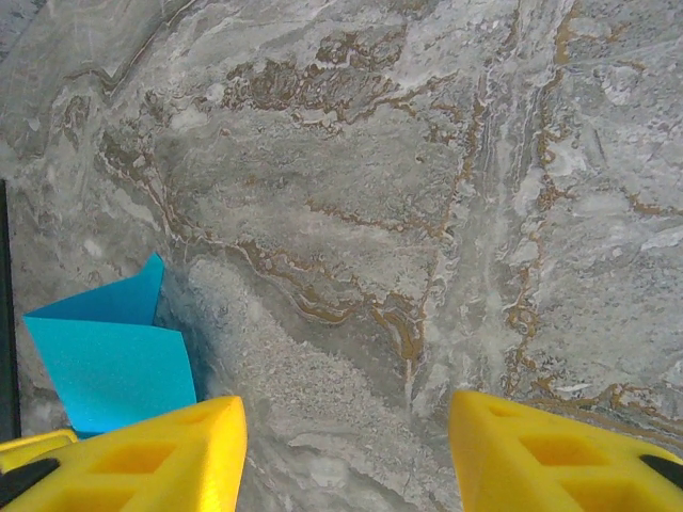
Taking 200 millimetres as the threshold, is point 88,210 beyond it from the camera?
yes
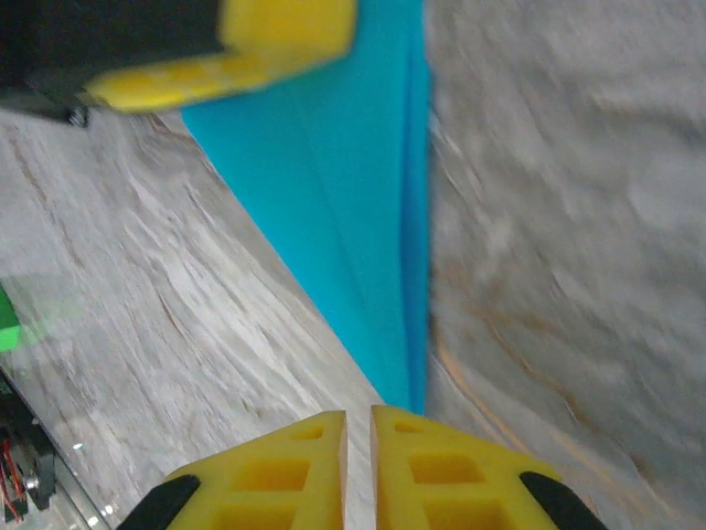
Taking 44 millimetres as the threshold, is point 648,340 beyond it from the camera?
yes
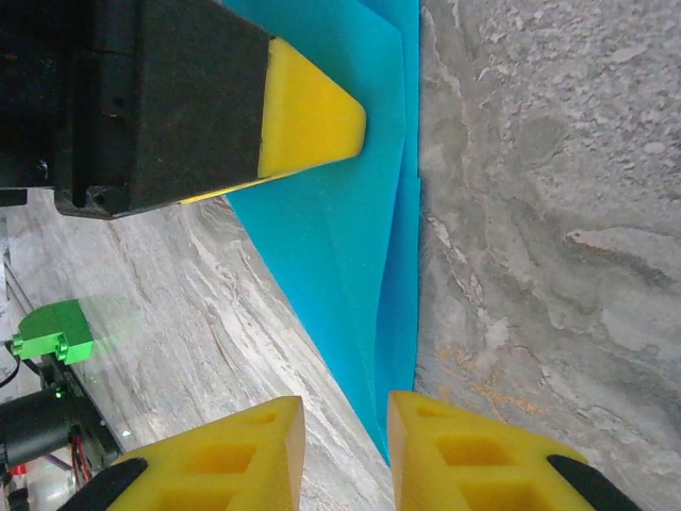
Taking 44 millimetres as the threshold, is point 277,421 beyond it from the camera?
yes
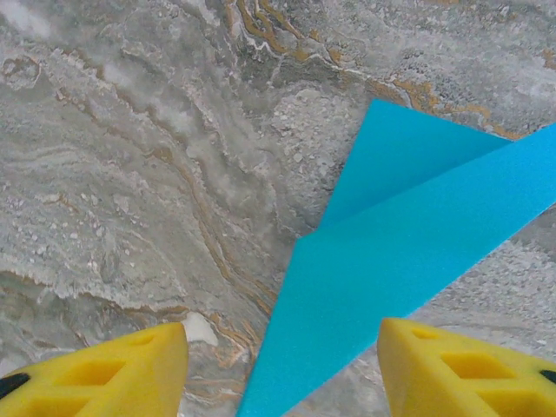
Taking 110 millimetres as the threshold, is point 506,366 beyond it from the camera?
no
